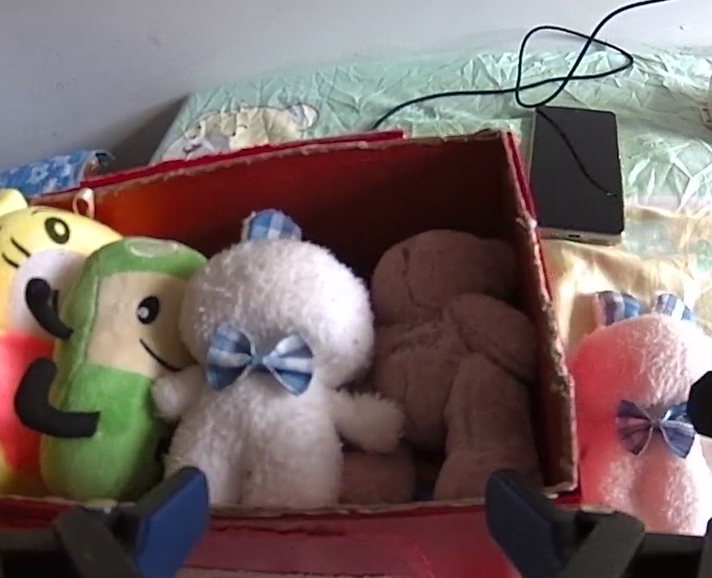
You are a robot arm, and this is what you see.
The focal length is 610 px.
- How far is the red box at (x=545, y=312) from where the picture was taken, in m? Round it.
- I'd say 0.21 m.
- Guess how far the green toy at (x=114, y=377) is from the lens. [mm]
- I'd say 229 mm.
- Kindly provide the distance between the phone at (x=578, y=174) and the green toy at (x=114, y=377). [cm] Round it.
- About 37 cm apart.
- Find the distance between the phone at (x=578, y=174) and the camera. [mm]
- About 447 mm from the camera.
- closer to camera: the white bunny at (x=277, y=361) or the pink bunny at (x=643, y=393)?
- I'd say the white bunny.
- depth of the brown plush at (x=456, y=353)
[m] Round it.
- It's 0.24 m away.
